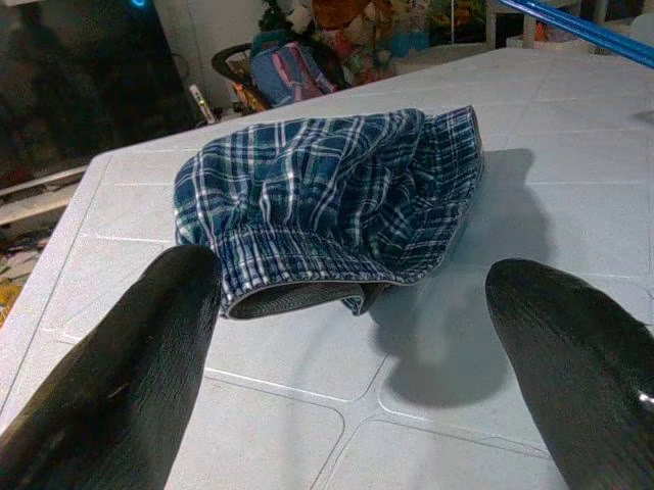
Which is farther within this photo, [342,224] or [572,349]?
[342,224]

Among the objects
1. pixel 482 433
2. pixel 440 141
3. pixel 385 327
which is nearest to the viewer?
pixel 482 433

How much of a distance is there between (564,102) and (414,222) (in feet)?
0.89

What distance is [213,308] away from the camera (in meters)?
0.10

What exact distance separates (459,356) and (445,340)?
0.036 feet

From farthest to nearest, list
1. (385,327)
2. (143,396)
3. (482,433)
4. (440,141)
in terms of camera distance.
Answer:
(440,141), (385,327), (482,433), (143,396)

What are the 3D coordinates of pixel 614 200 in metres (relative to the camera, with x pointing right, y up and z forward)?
(0.177, 0.028, 0.254)

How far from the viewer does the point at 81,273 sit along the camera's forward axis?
32.8 centimetres

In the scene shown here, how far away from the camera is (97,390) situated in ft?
0.18

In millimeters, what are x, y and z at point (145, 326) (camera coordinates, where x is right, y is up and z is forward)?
(-29, -13, 66)

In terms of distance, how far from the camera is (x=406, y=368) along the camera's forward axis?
17.9 cm

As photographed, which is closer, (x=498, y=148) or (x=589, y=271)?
(x=589, y=271)

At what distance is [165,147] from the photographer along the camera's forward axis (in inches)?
23.15

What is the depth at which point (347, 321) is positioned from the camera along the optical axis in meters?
0.21

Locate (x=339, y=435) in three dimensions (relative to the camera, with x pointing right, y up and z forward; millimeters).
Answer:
(4, -73, 159)

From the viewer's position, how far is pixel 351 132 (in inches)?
8.50

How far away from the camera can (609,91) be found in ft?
1.36

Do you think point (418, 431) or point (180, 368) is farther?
point (418, 431)

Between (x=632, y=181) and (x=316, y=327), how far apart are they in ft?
0.75

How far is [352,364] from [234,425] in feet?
0.18

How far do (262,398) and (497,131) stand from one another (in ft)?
1.05

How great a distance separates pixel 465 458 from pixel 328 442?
0.163ft

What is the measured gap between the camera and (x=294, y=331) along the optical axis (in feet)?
0.69
